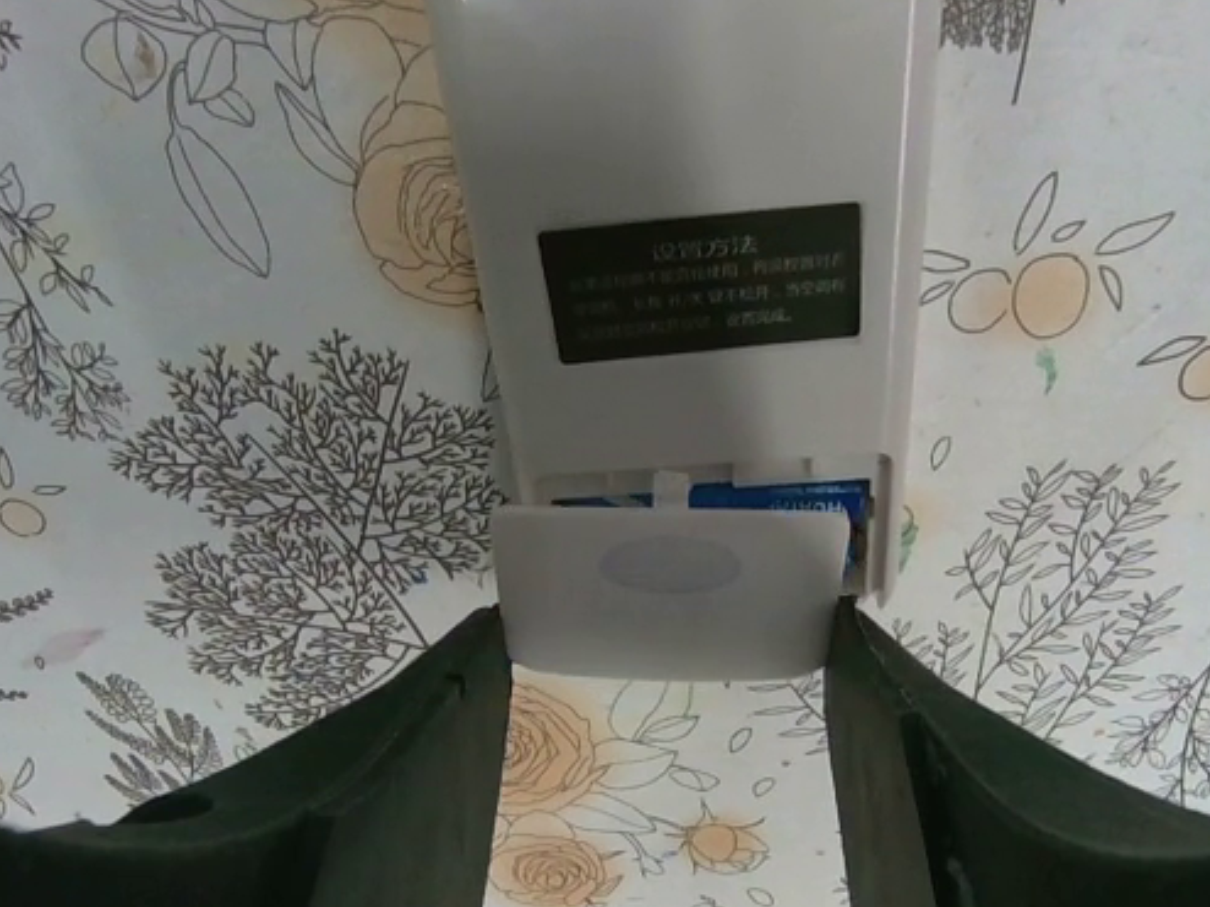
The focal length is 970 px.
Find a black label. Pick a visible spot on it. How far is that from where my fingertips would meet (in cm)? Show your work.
Where the fingertips would meet: at (670, 627), depth: about 14.9 cm
Black label: at (762, 278), depth: about 11.3 cm
Ahead = object depth - fingertip depth = 11.3 - 14.9 = -3.6 cm
Right of the fingertips: about 1.1 cm
Down from the fingertips: about -4.5 cm
Distance = sqrt(ahead^2 + right^2 + down^2) = sqrt((-3.6)^2 + 1.1^2 + (-4.5)^2) = 5.9 cm
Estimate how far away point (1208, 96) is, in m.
0.119
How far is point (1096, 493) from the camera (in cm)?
15.5
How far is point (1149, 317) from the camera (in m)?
0.137
